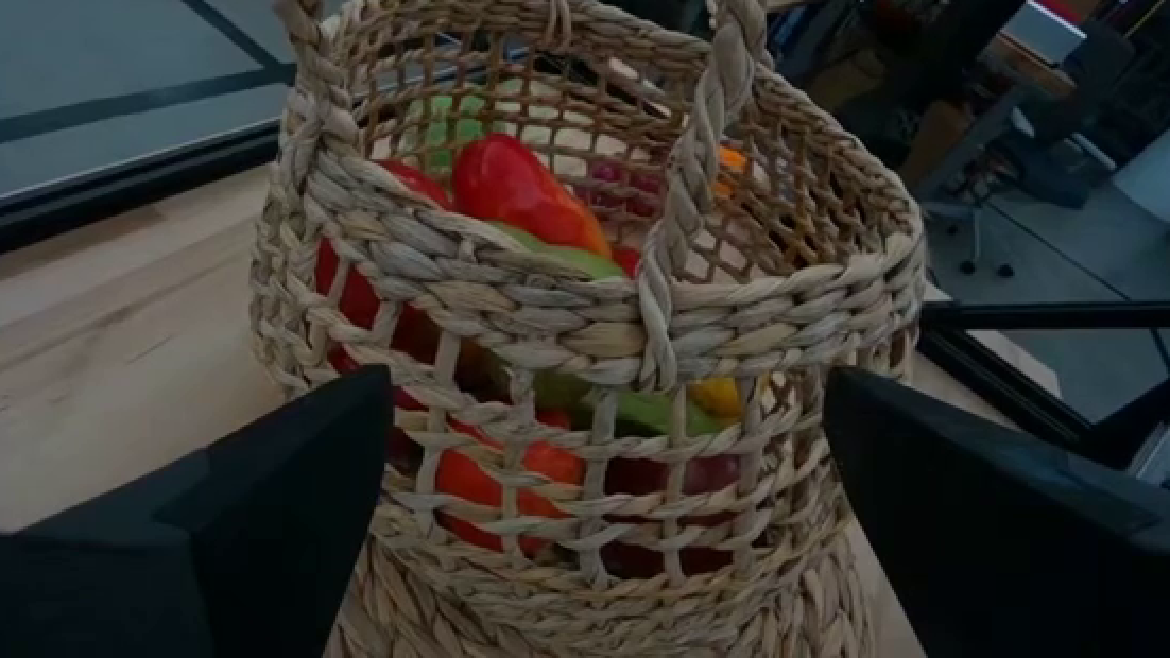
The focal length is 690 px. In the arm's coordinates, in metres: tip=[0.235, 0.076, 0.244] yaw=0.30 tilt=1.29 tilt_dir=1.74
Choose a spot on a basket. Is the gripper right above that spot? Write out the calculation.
Basket: pixel (597, 298)
Where the gripper would land: below the picture
Error right in the picture ≈ 0.014 m
Error up in the picture ≈ 0.066 m
Picture right, in the arm's axes = (cos(yaw), sin(yaw)) = (cos(0.30), sin(0.30)) = (0.955, 0.296)
Picture up, in the arm's axes = (-sin(yaw), cos(yaw)) = (-0.296, 0.955)
Move = error right * picture right + error up * picture up = 0.014 * (0.955, 0.296) + 0.066 * (-0.296, 0.955) = (-0.006, 0.067) m
New position = tip + move = (0.235, 0.076) + (-0.006, 0.067) = (0.229, 0.143) m
Distance to move = sqrt((-0.006)^2 + 0.067^2) = 0.067 m
Lined up (within 0.02 m)? 0.067 >= 0.02, so no
